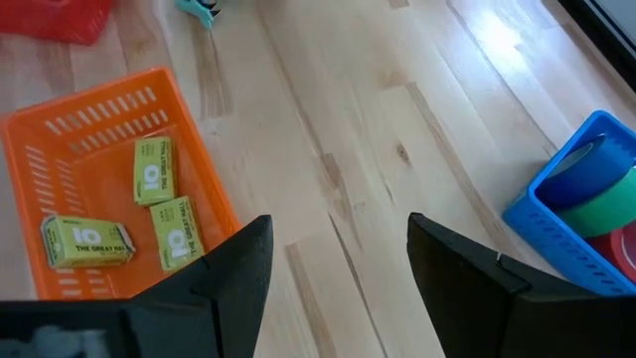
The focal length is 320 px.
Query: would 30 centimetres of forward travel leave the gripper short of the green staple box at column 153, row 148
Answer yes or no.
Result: No
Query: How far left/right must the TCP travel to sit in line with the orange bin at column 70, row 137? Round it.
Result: Left by 20 centimetres
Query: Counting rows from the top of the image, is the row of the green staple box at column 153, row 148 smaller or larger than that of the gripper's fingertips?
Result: Smaller
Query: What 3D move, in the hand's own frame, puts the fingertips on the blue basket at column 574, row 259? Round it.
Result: Right by 18 centimetres, then down by 8 centimetres, then forward by 10 centimetres
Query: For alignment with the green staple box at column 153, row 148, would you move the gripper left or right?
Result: Left
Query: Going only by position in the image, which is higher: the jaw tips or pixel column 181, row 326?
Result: The jaw tips
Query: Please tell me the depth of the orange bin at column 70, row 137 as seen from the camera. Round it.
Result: Around 24 centimetres
